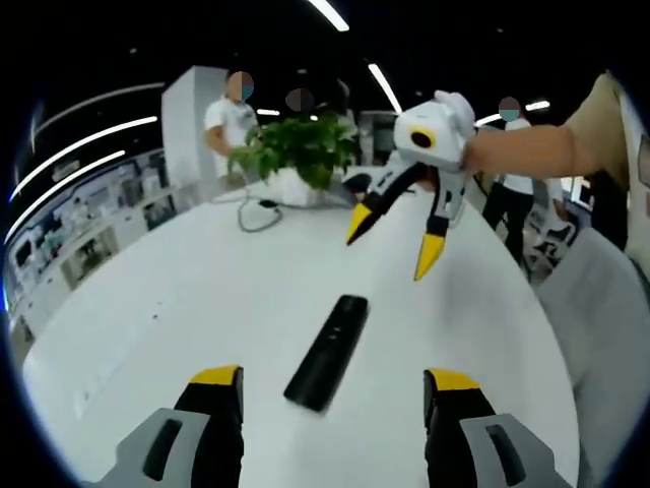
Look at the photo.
How much farther into the scene does the plant at (301, 146) lie than the remote at (327, 352) (centimetres)? 28.7 centimeters.
How much farther into the scene does the spot at (415, 151) lie than the spot at (458, 144) (centimetres)? 2.9 centimeters.
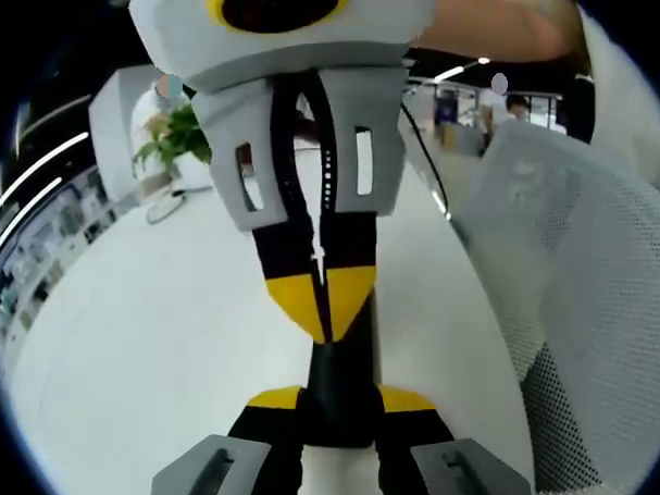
How much farther into the scene does the potted plant at (179, 139) lie than the slim black remote control at (339, 386) (centimetres)? 35.4 centimeters.
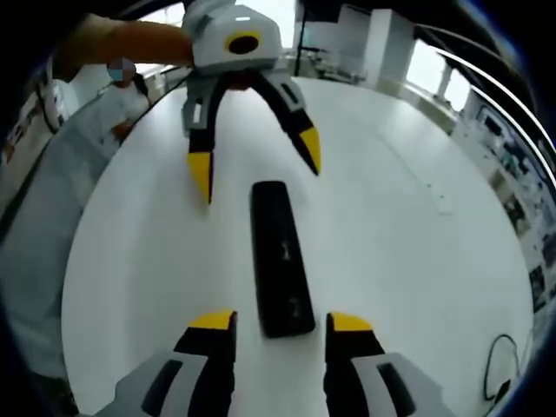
How much farther into the scene does the spot at (134, 192) lie than the spot at (280, 339) (centimetres)? 7.3 centimeters.
